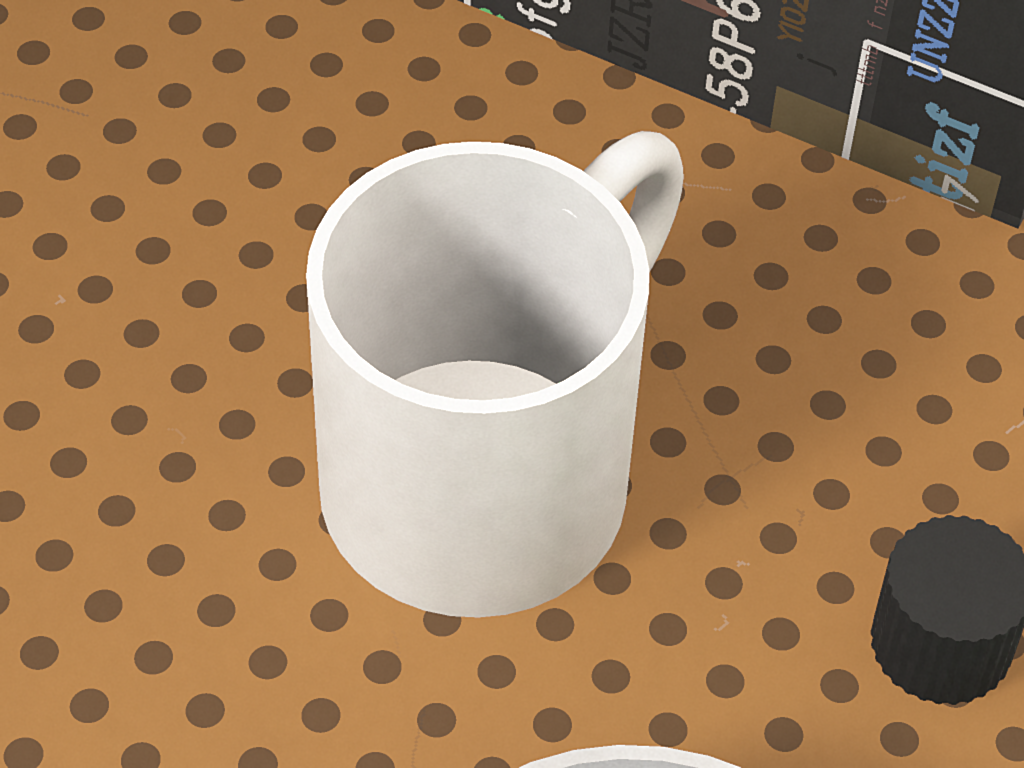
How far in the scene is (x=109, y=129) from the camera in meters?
0.659

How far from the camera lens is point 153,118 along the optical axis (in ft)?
2.169

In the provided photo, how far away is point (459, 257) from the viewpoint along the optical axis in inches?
23.02

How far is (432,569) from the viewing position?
568mm

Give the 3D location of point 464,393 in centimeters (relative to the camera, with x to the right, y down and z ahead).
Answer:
(-1.1, 0.2, 61.1)

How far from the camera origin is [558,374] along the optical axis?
0.610 m

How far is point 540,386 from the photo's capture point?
612 mm

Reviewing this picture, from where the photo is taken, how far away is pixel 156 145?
65.6cm

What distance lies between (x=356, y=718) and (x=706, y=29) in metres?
0.191

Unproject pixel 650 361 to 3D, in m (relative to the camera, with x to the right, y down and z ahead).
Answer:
(0.032, -0.005, 0.622)

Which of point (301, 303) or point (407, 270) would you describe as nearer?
point (407, 270)

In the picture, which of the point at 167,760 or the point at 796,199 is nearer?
the point at 167,760

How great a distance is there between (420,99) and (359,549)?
137mm

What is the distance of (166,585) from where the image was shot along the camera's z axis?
23.01 inches

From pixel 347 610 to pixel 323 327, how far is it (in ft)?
0.259

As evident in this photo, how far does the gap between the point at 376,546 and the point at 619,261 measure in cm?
8.0

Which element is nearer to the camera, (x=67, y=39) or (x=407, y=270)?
(x=407, y=270)

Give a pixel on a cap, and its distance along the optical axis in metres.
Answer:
[950,609], 0.555 metres
